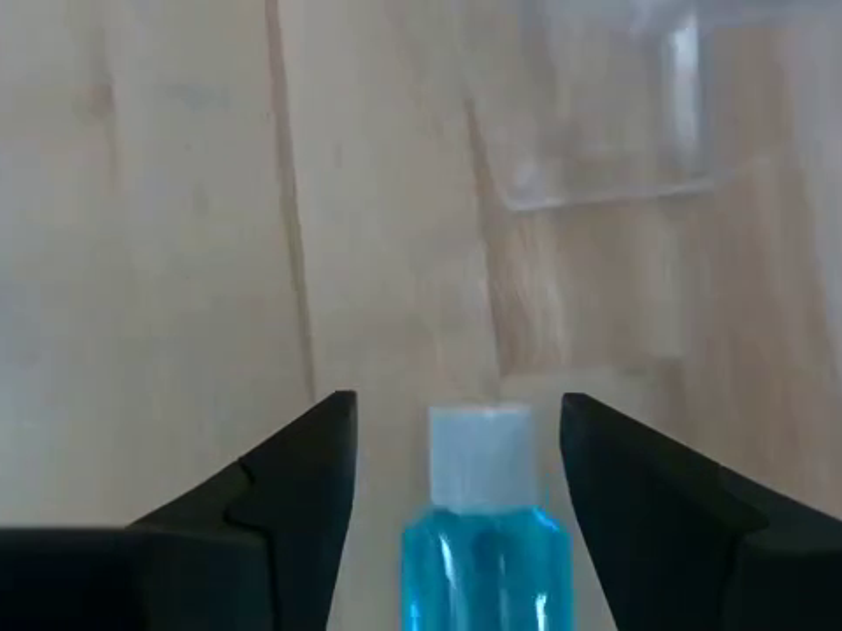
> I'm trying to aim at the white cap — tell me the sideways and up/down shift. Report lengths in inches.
0.2 inches right and 0.2 inches down
